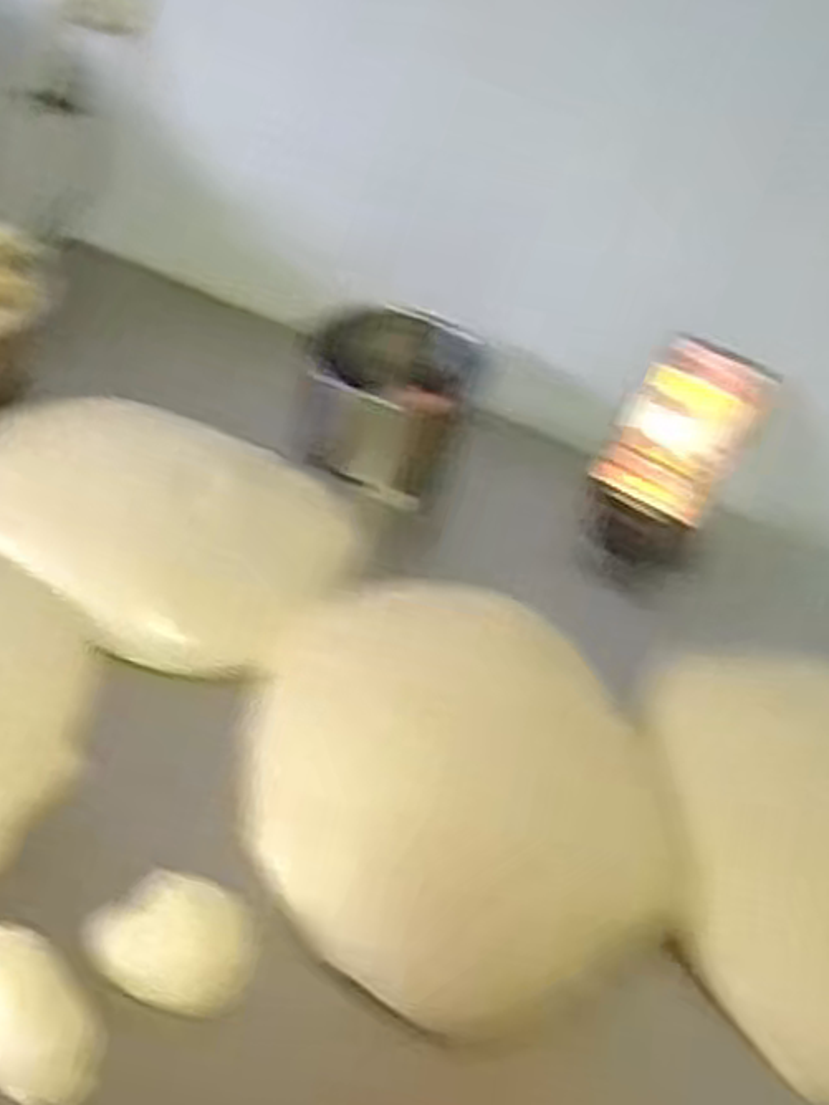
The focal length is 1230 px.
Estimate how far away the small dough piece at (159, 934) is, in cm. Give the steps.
Edge pixels: (83, 940), (256, 940)
True span ≈ 9.4 cm
Span in the image = 256 - 83 = 173 px
Distance from the camera = focal length · true span / span in the image = 1230 · 9.4 / 173 = 66.8 cm
